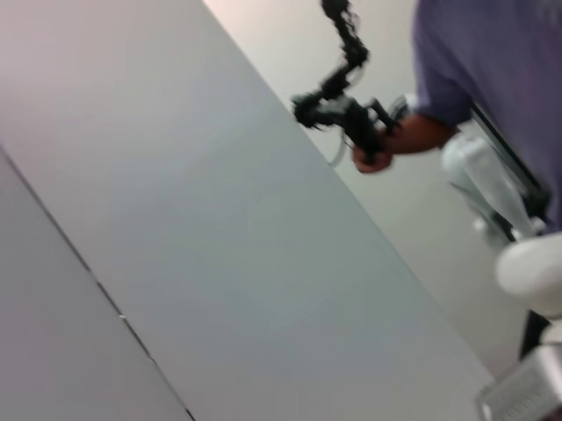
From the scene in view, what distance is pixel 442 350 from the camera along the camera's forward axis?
0.773 metres

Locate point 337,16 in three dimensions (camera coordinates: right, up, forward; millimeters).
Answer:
(136, 427, 1166)

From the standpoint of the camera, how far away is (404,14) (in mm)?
3048

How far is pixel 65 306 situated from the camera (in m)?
0.725

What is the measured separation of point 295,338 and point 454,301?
6.918 feet

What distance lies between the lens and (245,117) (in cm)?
81.0

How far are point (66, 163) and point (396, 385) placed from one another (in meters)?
0.599

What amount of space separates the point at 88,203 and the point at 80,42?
24.8 centimetres

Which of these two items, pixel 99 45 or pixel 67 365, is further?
pixel 99 45

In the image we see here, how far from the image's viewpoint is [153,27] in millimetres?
822

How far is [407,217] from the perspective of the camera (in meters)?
2.738

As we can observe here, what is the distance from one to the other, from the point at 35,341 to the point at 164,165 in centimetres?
31.3

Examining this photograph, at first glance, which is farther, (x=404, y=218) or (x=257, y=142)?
(x=404, y=218)

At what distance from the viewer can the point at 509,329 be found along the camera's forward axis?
8.630 feet

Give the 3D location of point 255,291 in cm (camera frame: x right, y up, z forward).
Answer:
(-3.0, -12.0, 80.9)

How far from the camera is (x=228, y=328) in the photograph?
0.814 meters

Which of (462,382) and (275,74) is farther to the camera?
(275,74)
